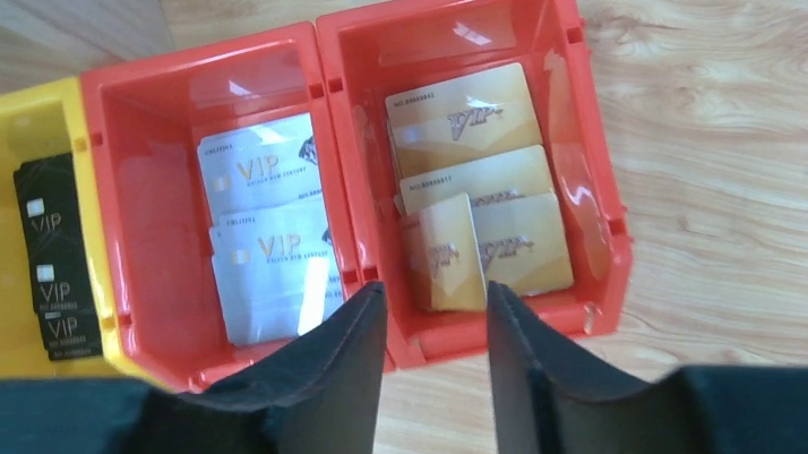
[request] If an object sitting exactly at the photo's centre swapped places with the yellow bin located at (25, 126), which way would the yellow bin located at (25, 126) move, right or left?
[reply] Right
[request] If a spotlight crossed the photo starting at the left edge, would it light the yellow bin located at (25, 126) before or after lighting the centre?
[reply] Before
